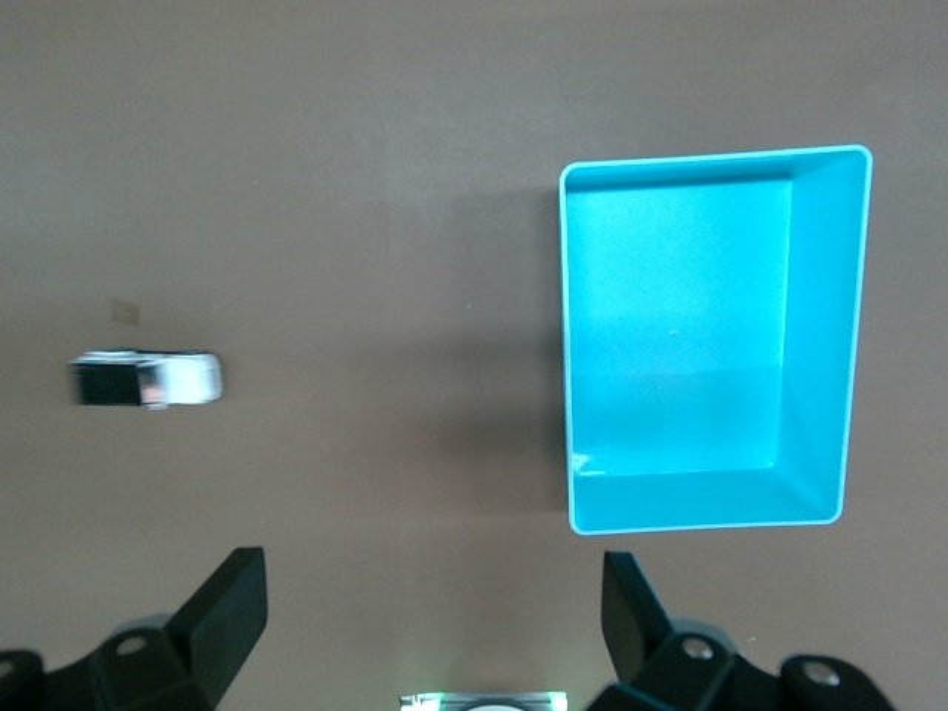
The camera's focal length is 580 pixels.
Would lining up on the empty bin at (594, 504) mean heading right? Yes
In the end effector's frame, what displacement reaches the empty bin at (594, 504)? 12.6 cm to the right; 12.4 cm down; 36.9 cm forward
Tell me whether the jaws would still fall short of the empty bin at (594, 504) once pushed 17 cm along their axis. Yes
